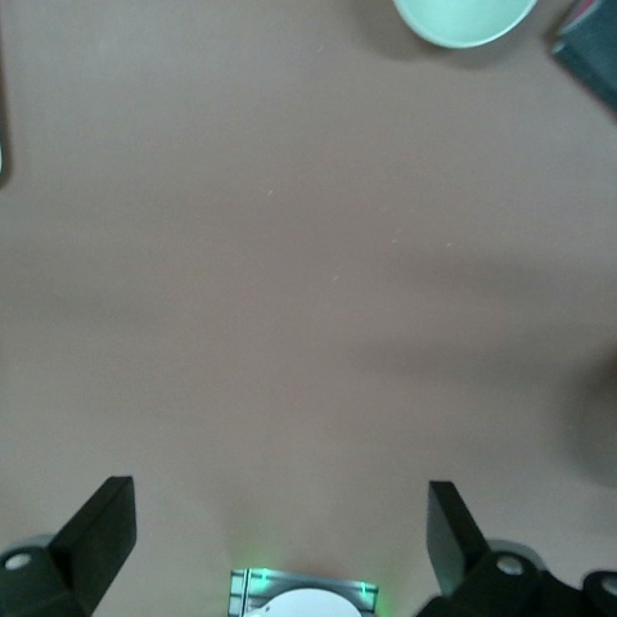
Does the plate near (456,25) appear on the left or right relative to the tool tip? Answer in JSON. Answer: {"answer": "right"}
how much further does the gripper need to advance to be level with the plate near (456,25)
(Unit: centimetres) Answer in JSON. Answer: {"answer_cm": 28.0}
In the gripper's own coordinates, how far up or down is the plate near (456,25) from its approach axis in centimetres? Answer in JSON. Use signs: + is up. Answer: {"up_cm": 26.8}
